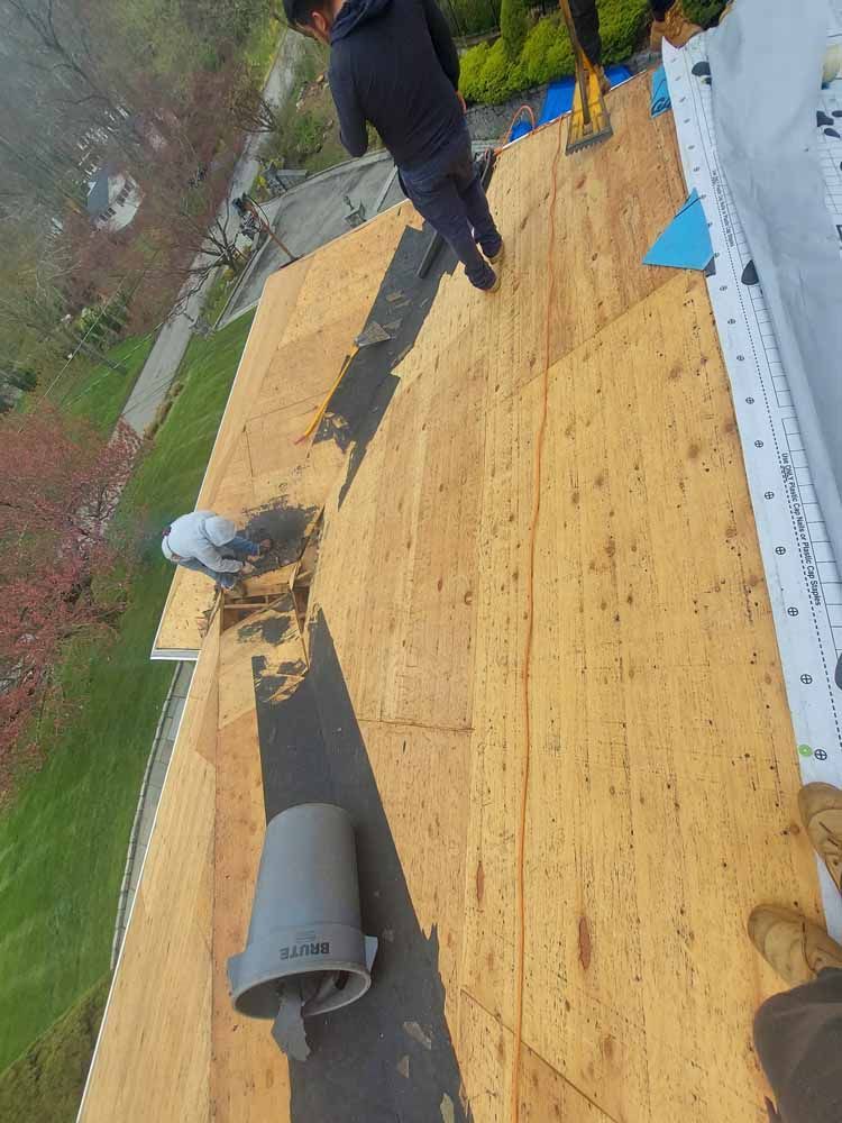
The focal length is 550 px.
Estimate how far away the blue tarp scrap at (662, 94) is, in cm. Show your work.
Edges: (660, 66), (660, 114)
True size ≈ 26.8 cm
Apparent size = 114 − 66 = 48 px
Depth = focal length × true size / apparent size = 550 × 26.8 / 48 = 307.1 cm
